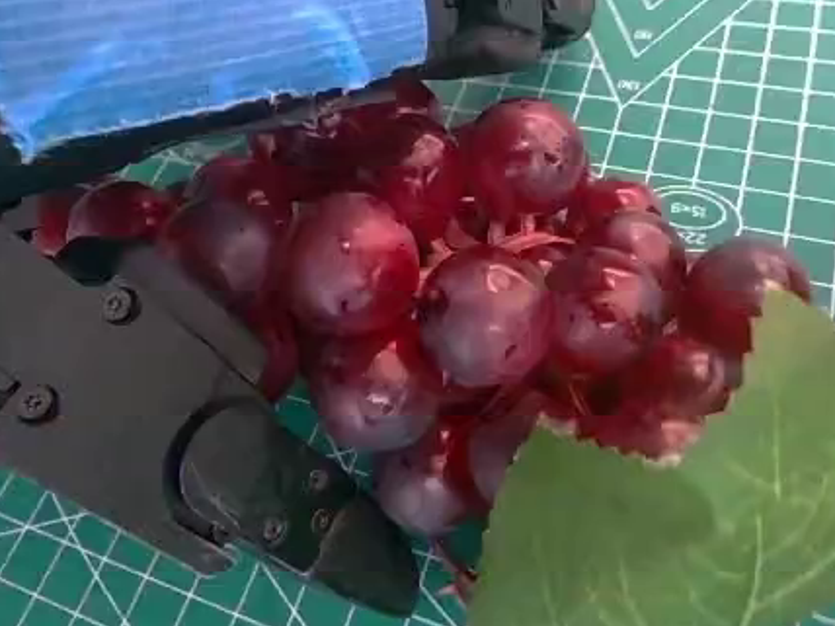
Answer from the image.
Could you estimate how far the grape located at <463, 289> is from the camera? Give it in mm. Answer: I'd say 108 millimetres.
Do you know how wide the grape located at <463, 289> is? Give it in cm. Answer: About 1.8 centimetres across.
